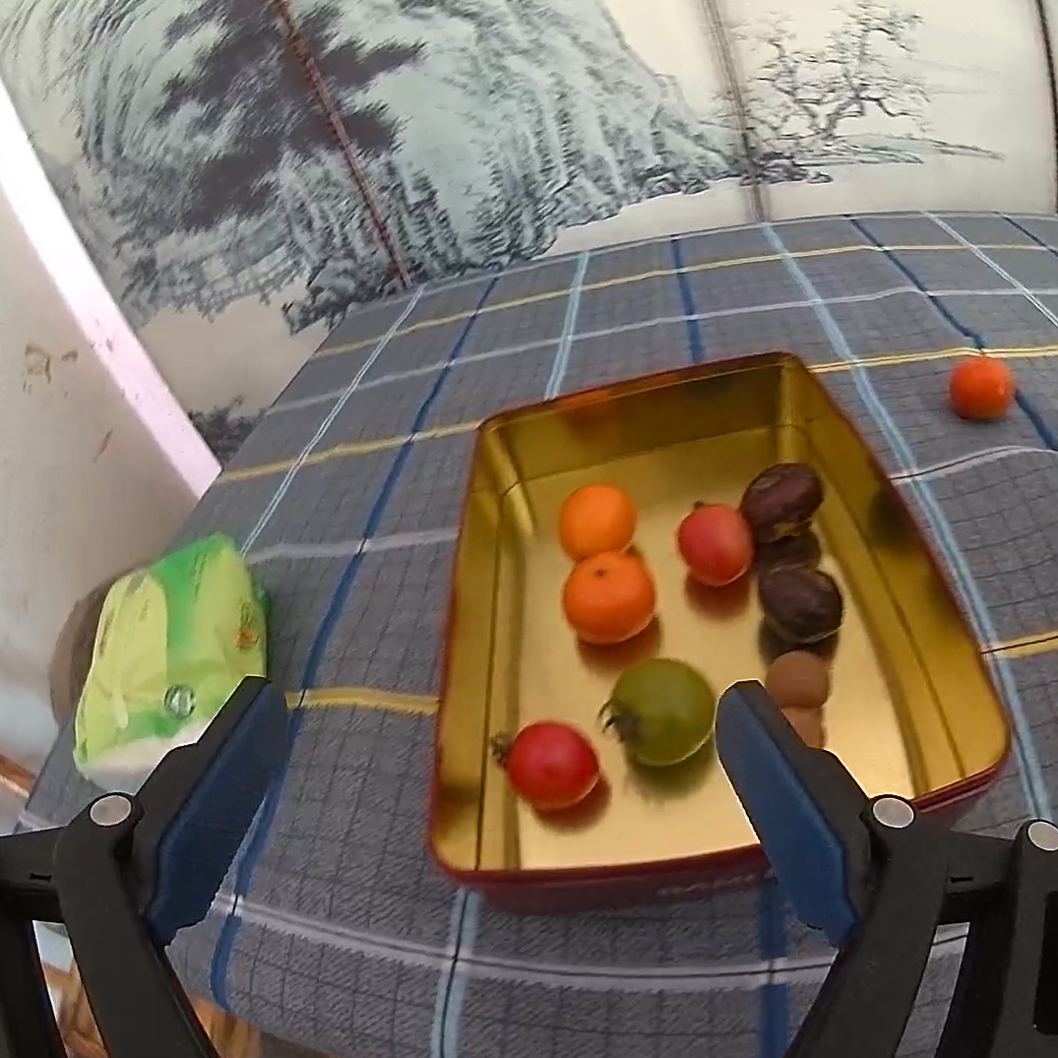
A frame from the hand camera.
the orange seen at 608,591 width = 3.7 cm
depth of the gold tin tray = 17.4 cm
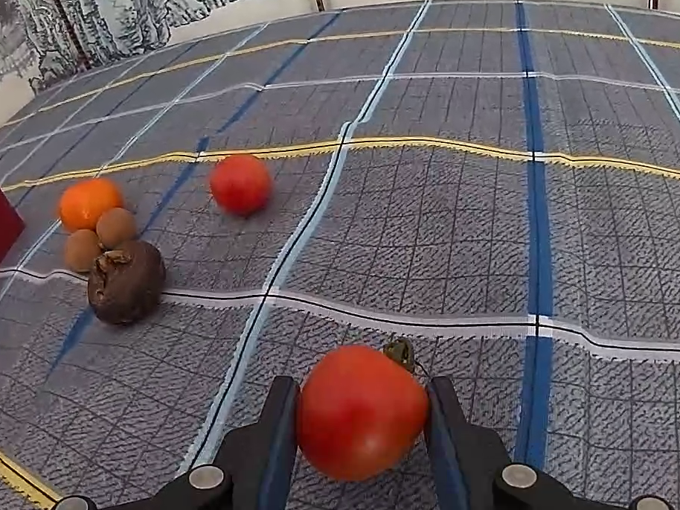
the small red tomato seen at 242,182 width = 3.1 cm
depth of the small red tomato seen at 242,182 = 21.6 cm
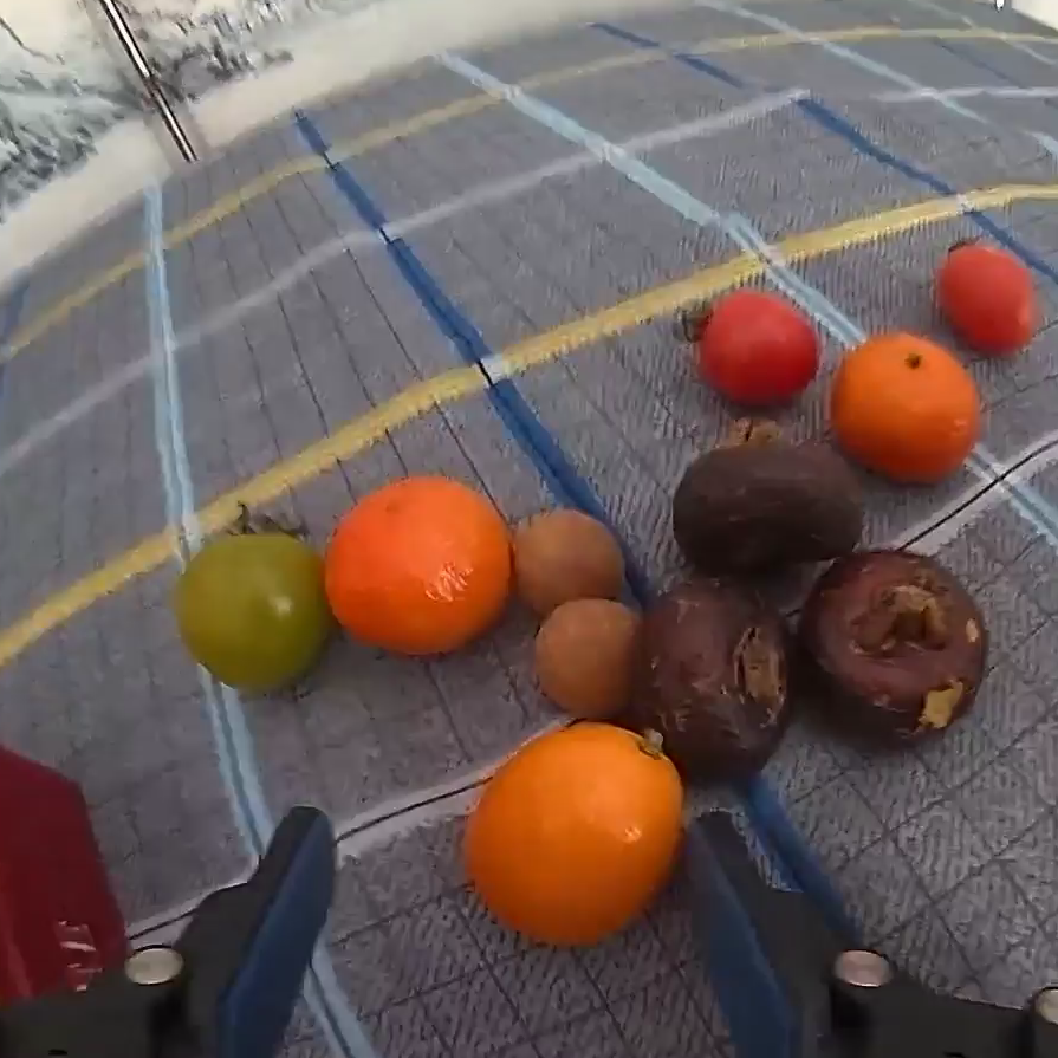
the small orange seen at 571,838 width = 3.2 cm
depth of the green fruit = 14.3 cm
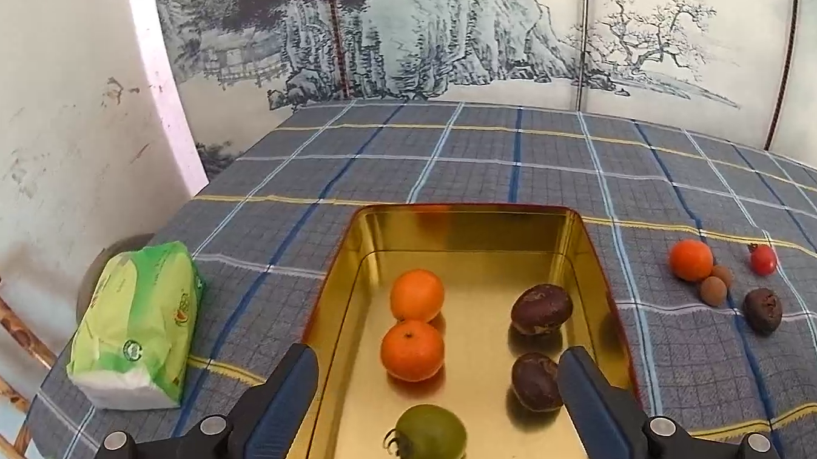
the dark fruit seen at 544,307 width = 4.1 cm
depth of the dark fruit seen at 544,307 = 23.0 cm
